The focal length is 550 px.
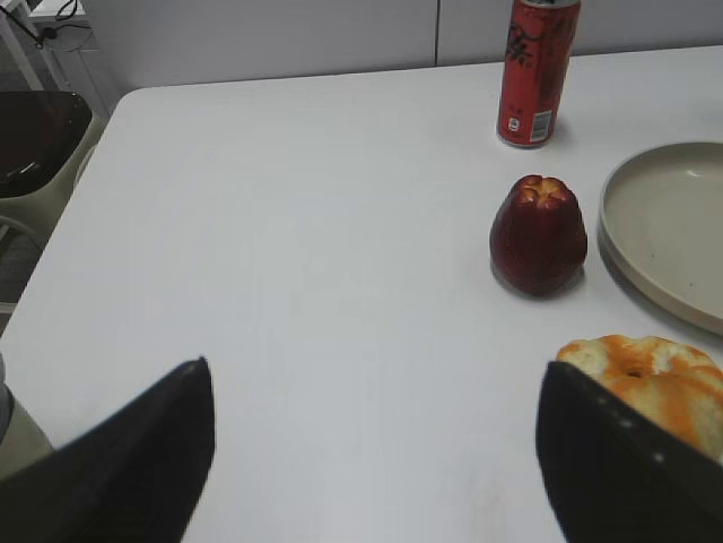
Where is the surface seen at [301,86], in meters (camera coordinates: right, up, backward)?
(-0.072, 0.197, -0.659)

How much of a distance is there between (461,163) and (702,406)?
0.300 meters

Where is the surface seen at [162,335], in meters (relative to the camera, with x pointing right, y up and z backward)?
(-0.150, -0.062, -0.419)

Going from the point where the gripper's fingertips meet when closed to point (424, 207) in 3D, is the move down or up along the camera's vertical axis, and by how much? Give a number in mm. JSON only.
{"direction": "up", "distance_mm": 72}

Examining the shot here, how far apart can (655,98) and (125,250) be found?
1.800 ft

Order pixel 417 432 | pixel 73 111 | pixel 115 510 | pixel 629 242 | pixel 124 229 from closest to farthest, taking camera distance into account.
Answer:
pixel 115 510 < pixel 417 432 < pixel 629 242 < pixel 124 229 < pixel 73 111

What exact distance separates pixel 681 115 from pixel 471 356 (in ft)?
1.215

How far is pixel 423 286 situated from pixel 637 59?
429mm

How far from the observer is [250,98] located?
649 millimetres

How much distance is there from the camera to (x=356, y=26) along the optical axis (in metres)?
0.643

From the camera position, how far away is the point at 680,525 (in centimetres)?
6.8

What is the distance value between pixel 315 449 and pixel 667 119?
0.474 m

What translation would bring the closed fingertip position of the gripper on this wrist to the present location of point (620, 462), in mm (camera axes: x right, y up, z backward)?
(37, 0, 36)

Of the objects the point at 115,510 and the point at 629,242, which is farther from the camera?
the point at 629,242

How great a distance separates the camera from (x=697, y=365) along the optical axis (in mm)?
341

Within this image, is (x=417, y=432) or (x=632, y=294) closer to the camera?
(x=417, y=432)

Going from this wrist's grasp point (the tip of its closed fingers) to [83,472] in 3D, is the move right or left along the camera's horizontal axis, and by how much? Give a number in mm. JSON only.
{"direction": "left", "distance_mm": 40}

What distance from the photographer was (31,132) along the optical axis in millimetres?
781

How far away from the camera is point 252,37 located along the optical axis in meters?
0.646

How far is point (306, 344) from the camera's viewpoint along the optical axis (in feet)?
1.326

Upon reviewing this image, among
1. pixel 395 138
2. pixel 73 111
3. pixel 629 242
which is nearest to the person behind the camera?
pixel 629 242

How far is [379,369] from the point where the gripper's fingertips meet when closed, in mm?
270

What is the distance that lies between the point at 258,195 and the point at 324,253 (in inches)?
4.15

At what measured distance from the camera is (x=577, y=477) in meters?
0.100

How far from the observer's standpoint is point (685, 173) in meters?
0.496

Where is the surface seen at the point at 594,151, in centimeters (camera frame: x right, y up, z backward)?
(22.4, 9.8, -53.7)

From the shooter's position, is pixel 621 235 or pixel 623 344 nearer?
pixel 623 344
